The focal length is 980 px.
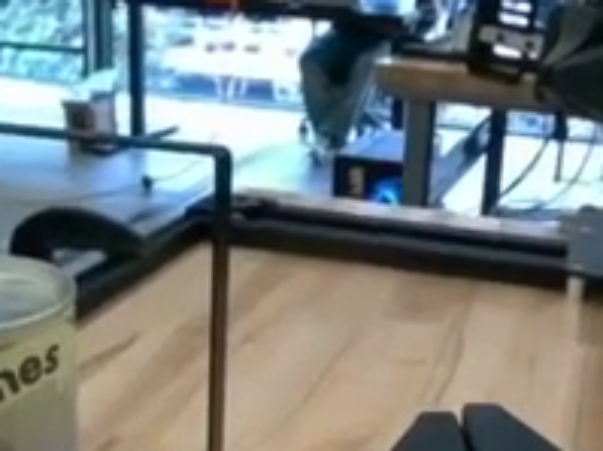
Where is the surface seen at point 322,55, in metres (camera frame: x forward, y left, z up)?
(3.755, -0.089, 0.636)

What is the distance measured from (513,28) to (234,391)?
282mm

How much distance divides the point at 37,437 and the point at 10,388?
0.02 m

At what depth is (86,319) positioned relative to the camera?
64.6 centimetres

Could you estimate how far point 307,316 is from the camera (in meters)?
0.67

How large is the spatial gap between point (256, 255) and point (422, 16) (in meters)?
3.00

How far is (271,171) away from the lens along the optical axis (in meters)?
3.82

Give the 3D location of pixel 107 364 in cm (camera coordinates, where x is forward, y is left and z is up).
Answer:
(58.0, 11.2, -8.2)

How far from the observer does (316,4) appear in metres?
3.75

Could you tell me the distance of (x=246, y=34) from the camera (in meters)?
4.13

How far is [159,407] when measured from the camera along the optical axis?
0.53 metres

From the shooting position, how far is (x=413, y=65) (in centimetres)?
207.4

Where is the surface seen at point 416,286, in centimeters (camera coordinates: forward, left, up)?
(73.1, -8.7, -4.6)

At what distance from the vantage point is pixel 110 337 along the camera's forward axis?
0.62m

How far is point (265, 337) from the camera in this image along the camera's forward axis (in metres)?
0.63
